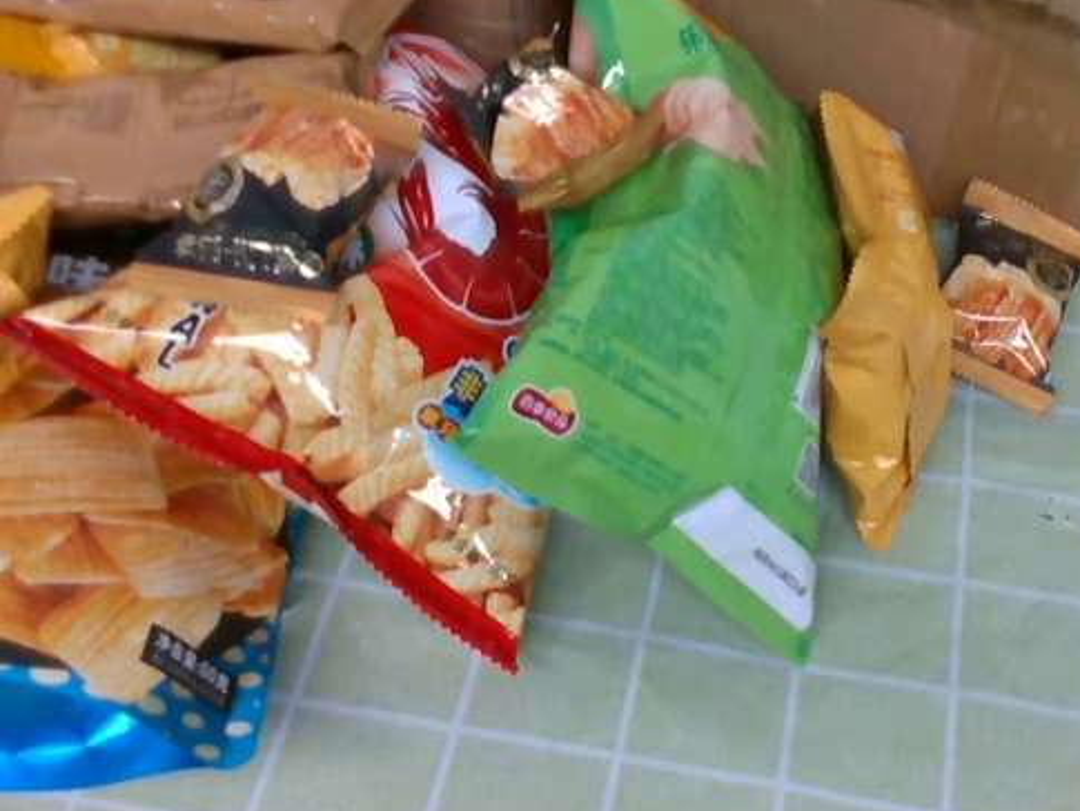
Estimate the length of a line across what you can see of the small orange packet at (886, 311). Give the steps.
Actual size ≈ 14.4 cm
Edge pixels: (885, 127), (889, 544)
Size in pixels = √((889 − 885)² + (544 − 127)²) = 417 px
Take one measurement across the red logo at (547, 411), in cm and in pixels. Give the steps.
Actual size ≈ 1.6 cm
Edge pixels: (512, 409), (574, 414)
Size in pixels = √((574 − 512)² + (414 − 409)²) = 62 px
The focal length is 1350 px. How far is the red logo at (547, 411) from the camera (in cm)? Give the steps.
Depth = focal length × actual size / size in pixels = 1350 × 1.6 / 62 = 34.8 cm
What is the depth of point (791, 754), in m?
0.390
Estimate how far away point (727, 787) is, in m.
0.383
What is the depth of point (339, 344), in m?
0.360
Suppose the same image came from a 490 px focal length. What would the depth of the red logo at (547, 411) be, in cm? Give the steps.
Depth = focal length × actual size / size in pixels = 490 × 1.6 / 62 = 12.6 cm
